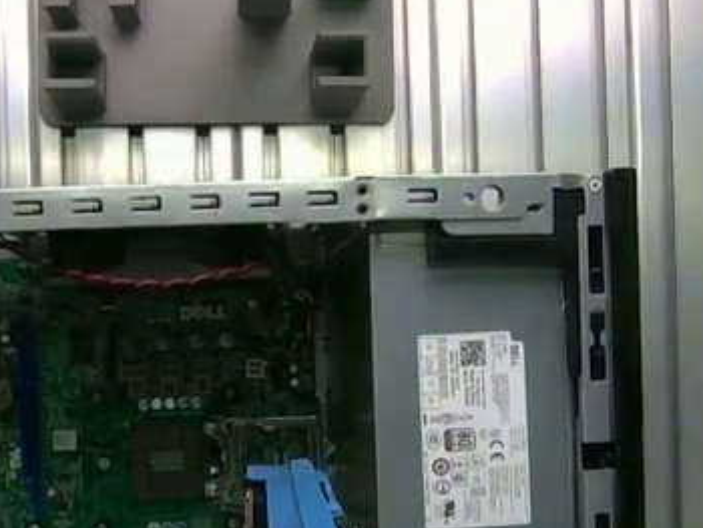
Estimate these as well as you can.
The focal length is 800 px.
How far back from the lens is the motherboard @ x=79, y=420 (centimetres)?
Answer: Approx. 45 cm
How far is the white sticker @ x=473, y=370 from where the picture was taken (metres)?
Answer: Approx. 0.31 m
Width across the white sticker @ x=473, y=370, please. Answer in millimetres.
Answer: Approx. 42 mm
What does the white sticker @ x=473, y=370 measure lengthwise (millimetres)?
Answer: Approx. 76 mm
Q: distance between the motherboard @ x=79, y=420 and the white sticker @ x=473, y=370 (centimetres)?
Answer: Approx. 23 cm
